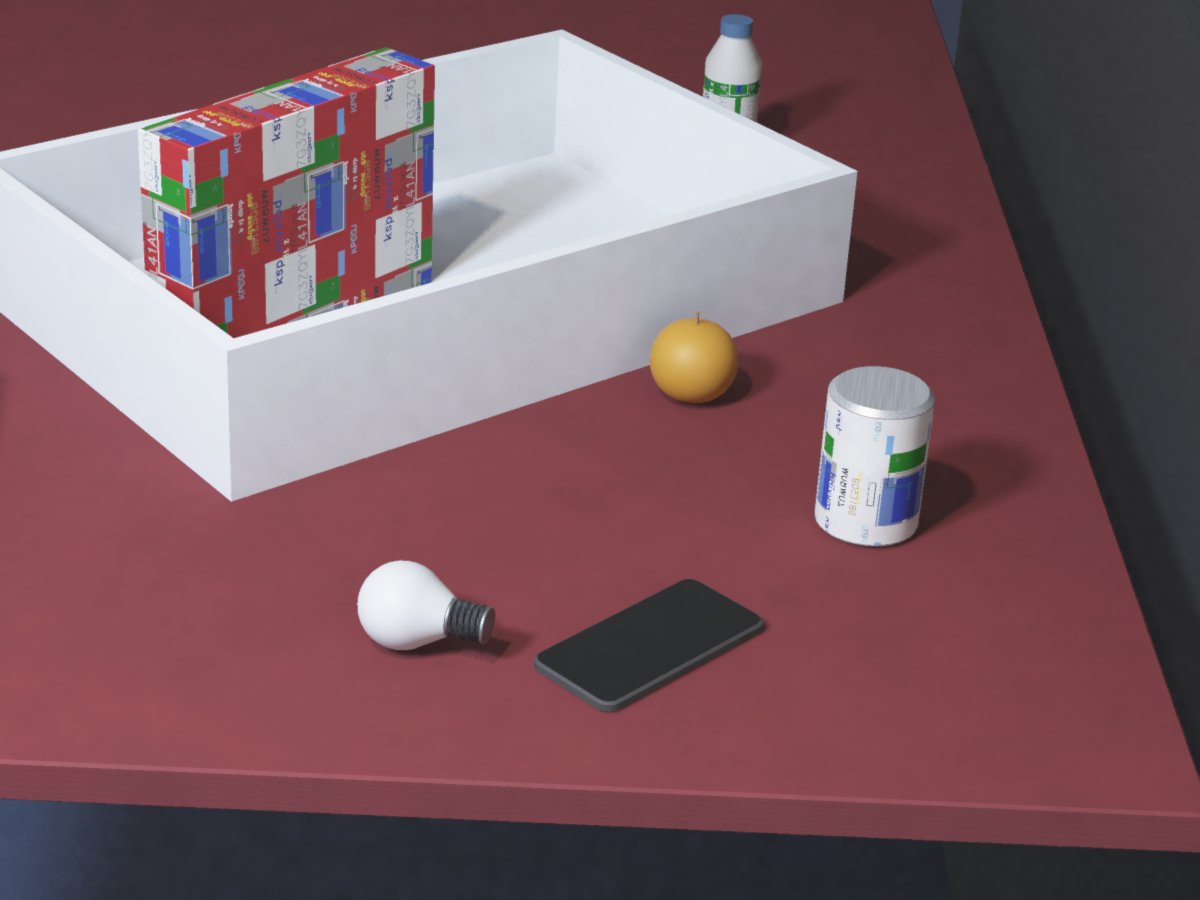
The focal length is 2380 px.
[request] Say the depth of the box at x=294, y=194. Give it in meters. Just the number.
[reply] 1.85
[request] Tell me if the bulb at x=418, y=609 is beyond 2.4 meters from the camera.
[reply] no
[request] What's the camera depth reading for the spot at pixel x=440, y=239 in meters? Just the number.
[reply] 2.09
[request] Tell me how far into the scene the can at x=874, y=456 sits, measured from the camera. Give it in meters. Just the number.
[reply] 1.64
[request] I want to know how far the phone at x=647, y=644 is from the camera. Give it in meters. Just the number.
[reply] 1.55
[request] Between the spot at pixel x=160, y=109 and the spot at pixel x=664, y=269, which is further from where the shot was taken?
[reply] spot at pixel x=160, y=109
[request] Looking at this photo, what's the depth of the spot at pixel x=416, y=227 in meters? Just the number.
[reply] 1.97
